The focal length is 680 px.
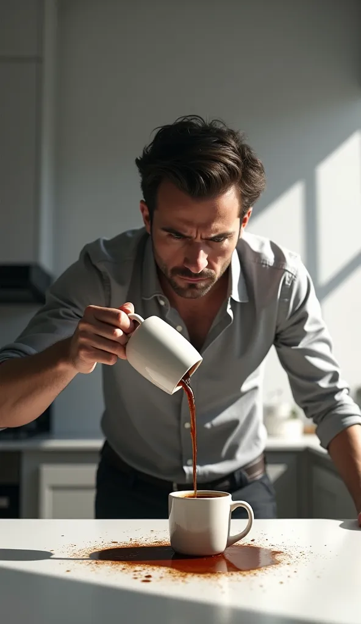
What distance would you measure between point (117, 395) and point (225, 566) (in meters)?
0.81

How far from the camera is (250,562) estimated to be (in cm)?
101

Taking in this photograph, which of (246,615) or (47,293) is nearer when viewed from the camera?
(246,615)

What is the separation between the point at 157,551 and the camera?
3.54 ft

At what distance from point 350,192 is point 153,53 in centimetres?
130

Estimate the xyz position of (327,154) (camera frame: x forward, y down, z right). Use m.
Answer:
(3.64, -0.85, 0.79)

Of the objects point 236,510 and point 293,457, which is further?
point 293,457

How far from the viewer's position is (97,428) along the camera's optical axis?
352 cm

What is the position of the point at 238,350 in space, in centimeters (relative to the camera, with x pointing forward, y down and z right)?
(171, 10, 15)

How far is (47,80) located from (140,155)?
2.00 feet

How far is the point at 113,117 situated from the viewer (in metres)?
3.63

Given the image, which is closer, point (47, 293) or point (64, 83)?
point (47, 293)

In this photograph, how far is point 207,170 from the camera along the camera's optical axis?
143 cm

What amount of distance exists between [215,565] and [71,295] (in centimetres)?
81

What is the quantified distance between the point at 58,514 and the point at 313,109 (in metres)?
2.44

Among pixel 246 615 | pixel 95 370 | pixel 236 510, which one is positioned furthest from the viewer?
pixel 95 370

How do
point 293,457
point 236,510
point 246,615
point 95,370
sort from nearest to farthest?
point 246,615
point 236,510
point 293,457
point 95,370

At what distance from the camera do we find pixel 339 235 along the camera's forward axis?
3.59 meters

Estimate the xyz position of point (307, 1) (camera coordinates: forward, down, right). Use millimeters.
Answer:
(3686, -1696, 691)

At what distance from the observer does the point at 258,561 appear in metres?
1.01

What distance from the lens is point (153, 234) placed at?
4.93 feet

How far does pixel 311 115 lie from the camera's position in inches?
144

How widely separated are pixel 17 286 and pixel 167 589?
2428mm
